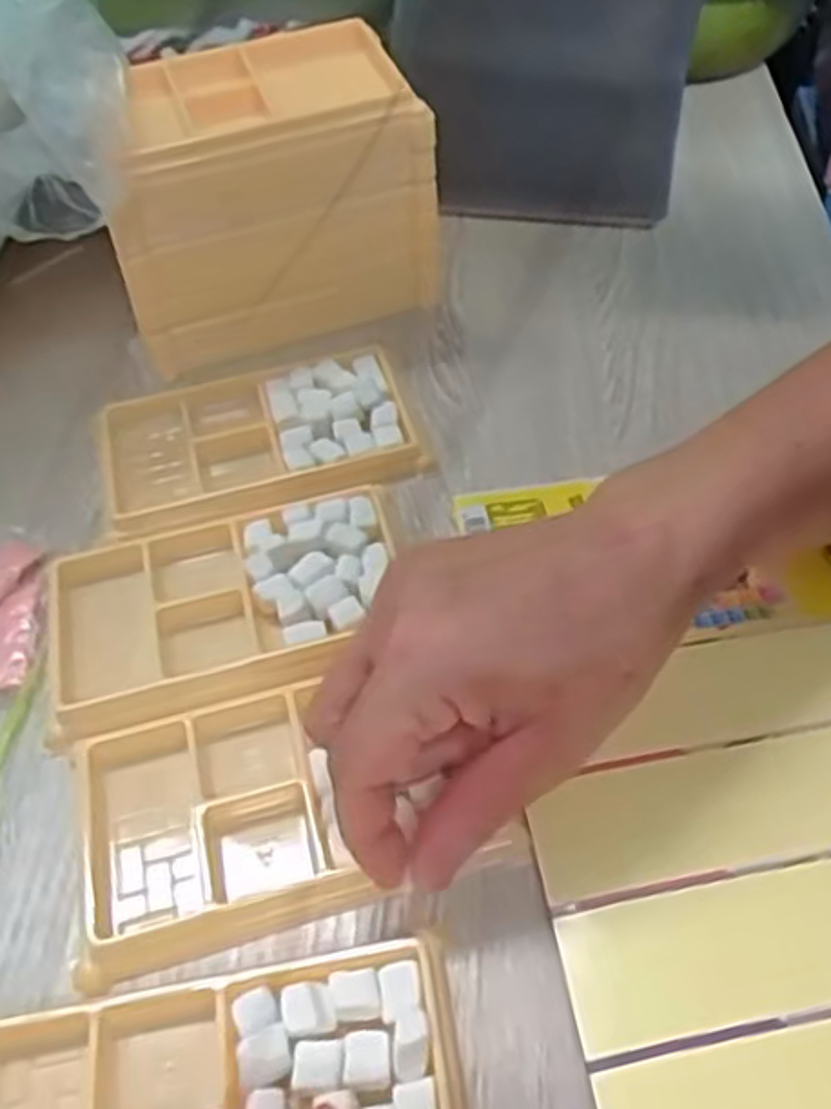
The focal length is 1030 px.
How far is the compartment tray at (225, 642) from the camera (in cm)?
38.2
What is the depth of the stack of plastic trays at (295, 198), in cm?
46.9
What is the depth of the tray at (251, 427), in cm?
43.5
